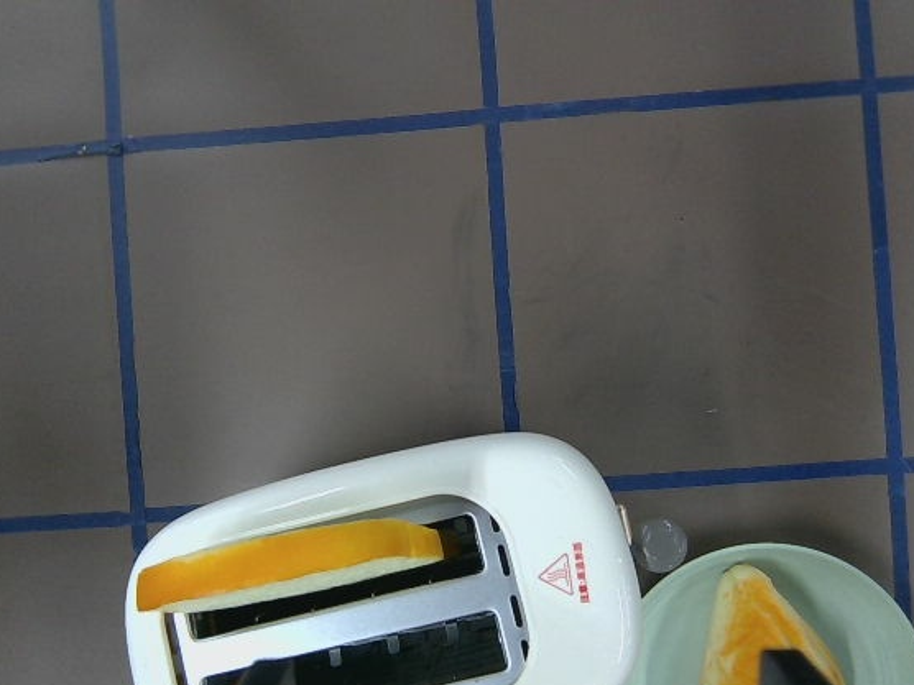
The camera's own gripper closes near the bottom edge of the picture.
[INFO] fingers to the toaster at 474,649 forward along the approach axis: 0.17 m
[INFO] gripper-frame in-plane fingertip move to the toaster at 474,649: left: 0.01 m and down: 0.07 m
